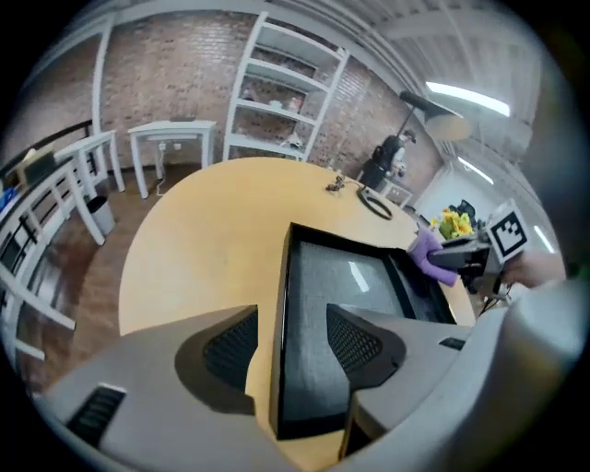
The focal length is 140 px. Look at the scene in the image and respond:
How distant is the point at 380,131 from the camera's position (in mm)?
2151

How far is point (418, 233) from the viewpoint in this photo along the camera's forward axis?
0.733 feet

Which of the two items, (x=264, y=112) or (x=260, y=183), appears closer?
(x=260, y=183)

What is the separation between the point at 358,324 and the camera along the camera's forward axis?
0.073 m

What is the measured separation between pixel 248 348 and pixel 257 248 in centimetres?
13.2

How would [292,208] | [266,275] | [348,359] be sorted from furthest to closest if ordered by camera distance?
1. [292,208]
2. [266,275]
3. [348,359]

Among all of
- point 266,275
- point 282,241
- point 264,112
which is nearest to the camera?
point 266,275

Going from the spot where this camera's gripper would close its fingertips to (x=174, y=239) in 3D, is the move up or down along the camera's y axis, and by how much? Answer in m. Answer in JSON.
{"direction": "up", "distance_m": 0.045}

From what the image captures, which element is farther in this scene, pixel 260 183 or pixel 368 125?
pixel 368 125

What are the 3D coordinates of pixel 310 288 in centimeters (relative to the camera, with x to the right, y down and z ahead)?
(1.9, 7.0, 17.2)

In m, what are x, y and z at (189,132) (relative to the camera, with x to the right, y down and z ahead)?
(-0.946, -0.913, 0.903)

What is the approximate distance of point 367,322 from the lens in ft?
0.234

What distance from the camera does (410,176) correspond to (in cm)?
325.5

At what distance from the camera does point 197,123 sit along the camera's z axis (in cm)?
103.6

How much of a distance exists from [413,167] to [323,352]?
15.977 feet

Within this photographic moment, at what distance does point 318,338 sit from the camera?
0.137m

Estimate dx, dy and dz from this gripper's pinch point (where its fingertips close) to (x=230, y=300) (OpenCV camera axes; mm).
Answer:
(-80, 20, 28)

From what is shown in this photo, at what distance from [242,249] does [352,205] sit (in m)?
0.393

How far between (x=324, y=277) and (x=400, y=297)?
0.457 feet

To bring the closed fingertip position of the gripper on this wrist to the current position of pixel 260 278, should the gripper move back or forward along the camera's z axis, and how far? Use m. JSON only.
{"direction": "forward", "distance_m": 0.057}

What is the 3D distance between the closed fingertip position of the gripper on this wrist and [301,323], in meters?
0.059

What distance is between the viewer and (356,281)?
195 millimetres

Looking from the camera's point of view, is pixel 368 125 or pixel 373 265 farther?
pixel 368 125

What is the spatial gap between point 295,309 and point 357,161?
3127 mm

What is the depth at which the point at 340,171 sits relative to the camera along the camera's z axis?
2618 mm

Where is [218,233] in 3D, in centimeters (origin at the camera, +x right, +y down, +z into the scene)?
(-11.9, 0.0, 19.9)

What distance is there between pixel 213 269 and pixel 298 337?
0.420 feet
